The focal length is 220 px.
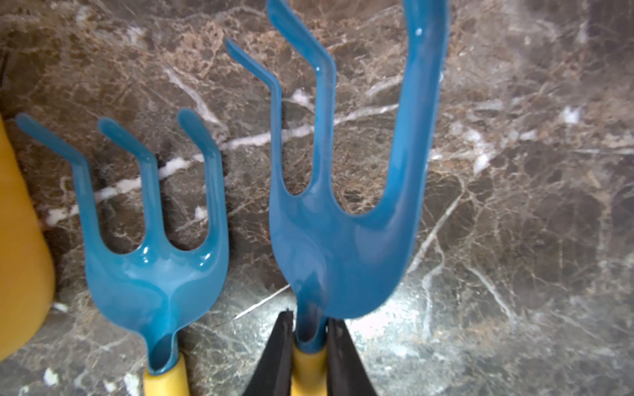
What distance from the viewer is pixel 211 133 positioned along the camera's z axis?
0.097 meters

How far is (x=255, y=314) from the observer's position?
0.348 feet

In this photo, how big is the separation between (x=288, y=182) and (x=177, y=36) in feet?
0.240

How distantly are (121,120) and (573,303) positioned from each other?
0.224 meters

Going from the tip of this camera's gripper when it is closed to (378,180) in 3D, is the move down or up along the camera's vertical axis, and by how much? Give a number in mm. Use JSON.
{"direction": "up", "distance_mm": 57}

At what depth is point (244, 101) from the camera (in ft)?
0.314

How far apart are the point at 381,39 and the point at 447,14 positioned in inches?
1.11

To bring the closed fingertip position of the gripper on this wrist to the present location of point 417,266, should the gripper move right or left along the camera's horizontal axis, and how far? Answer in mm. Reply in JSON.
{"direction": "right", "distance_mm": 50}

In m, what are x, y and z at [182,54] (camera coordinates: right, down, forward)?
(-0.054, -0.056, 0.093)

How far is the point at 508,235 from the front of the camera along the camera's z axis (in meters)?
0.103

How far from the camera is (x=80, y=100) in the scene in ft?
0.312

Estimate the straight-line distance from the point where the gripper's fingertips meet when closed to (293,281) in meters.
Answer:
0.017

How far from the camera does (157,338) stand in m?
0.103

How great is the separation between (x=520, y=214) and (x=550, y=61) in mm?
62

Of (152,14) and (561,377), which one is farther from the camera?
(561,377)

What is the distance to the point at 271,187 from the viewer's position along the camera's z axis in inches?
3.92

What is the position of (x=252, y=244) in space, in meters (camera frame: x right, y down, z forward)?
(-0.027, 0.020, 0.102)

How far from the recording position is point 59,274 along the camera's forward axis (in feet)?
0.338

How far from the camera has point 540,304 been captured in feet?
0.352

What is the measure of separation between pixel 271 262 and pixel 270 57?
0.276 ft

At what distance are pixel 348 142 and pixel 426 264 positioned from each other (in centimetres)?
6.5

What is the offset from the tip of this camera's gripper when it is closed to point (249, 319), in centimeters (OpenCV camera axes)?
(-3.0, 0.4, 1.1)

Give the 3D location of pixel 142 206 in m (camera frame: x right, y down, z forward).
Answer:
(-0.076, 0.004, 0.100)
